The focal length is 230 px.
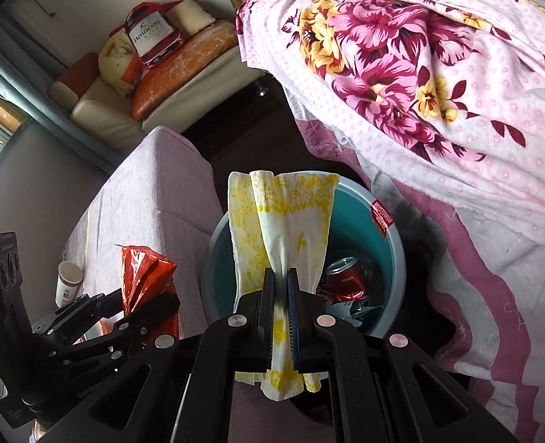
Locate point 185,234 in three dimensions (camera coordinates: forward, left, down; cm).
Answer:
(30.4, 12.0, 1.7)

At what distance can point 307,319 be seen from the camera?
0.274 feet

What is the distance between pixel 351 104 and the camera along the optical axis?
19.2 cm

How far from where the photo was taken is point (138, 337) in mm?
113

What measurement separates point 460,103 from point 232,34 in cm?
103.2

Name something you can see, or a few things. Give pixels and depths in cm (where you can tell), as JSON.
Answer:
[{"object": "yellow-and-white napkin", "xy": [284, 215], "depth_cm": 12.5}, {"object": "wrapper", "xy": [147, 276], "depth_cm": 13.5}, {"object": "red can", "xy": [346, 278], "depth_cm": 32.7}, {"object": "white bottle", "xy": [68, 282]}]

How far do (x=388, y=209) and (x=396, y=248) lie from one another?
133 mm

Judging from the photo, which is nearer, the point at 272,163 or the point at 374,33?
the point at 374,33

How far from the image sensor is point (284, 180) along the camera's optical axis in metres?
0.132

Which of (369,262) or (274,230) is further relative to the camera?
(369,262)

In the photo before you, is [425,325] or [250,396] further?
[425,325]

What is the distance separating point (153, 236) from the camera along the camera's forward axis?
0.868 feet

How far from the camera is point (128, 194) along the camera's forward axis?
0.350 m

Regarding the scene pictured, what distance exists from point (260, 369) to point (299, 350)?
0.56 inches

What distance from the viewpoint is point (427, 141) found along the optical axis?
0.474 feet

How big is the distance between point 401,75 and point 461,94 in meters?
0.052

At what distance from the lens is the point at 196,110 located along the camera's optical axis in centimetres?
98.1

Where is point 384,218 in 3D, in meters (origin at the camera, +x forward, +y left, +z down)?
(0.206, -0.107, -0.003)
